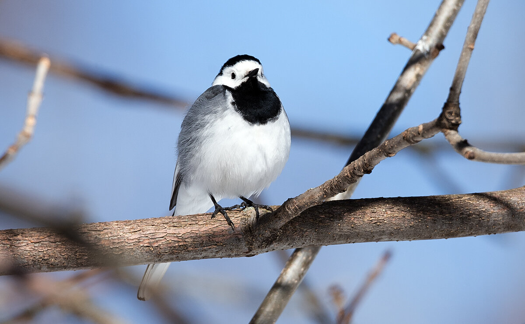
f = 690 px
the bird breadth (meters) ... 0.061
camera-to-bird distance (meters) ... 0.376
